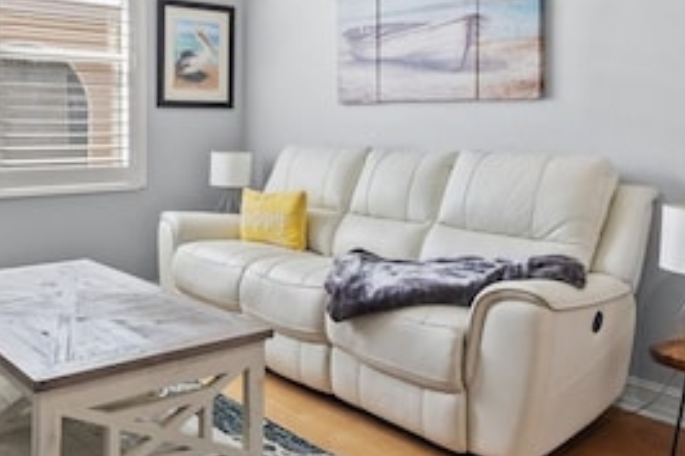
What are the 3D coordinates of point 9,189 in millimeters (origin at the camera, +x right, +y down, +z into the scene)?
(-1846, -212, 3823)

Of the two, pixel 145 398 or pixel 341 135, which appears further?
pixel 341 135

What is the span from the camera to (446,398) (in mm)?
2627

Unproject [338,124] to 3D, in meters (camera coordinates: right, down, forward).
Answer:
(-0.04, -0.62, 4.34)

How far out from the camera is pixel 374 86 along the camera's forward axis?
4058 mm

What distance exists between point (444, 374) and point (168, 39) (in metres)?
2.89

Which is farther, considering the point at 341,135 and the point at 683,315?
the point at 341,135

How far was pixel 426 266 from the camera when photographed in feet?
9.56

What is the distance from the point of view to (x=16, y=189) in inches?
152

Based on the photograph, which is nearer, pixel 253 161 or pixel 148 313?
pixel 148 313

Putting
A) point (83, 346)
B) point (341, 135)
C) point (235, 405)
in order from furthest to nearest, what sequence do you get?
1. point (341, 135)
2. point (235, 405)
3. point (83, 346)

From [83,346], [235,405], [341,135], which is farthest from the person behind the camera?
[341,135]

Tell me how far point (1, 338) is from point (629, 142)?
2.53 meters

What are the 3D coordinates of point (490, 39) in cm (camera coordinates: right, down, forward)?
(68, -91, 353)

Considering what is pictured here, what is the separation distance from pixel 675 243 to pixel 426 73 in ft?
5.18

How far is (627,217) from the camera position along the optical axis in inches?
120

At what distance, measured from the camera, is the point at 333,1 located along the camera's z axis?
13.9 ft

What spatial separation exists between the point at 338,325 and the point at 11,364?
52.1 inches

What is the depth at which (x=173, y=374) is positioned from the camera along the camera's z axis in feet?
6.91

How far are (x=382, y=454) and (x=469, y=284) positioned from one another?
0.67 meters

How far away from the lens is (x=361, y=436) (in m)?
2.84

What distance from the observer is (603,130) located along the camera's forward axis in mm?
3265

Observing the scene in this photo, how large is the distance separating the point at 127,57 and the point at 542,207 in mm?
2586
